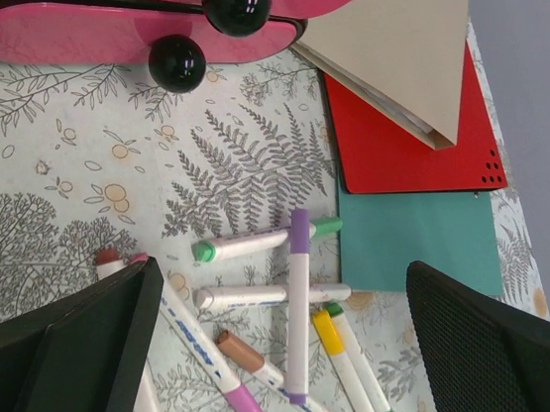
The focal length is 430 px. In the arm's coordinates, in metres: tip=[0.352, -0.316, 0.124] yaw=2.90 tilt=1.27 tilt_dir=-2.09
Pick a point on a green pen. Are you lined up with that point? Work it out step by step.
Green pen: pixel (218, 249)
Where the gripper would land if it went straight down: (148, 291)
Error right in the picture ≈ 0.035 m
Error up in the picture ≈ 0.026 m
Picture right, in the arm's axes = (cos(yaw), sin(yaw)) = (cos(2.90), sin(2.90)) = (-0.971, 0.239)
Picture up, in the arm's axes = (-sin(yaw), cos(yaw)) = (-0.239, -0.971)
Move = error right × picture right + error up × picture up = 0.035 × (-0.971, 0.239) + 0.026 × (-0.239, -0.971) = (-0.040, -0.017) m
New position = tip + move = (0.352, -0.316) + (-0.040, -0.017) = (0.312, -0.333) m
Distance to move = √((-0.040)² + (-0.017)²) = 0.043 m
Lined up (within 0.02 m)? 0.043 ≥ 0.02, so no
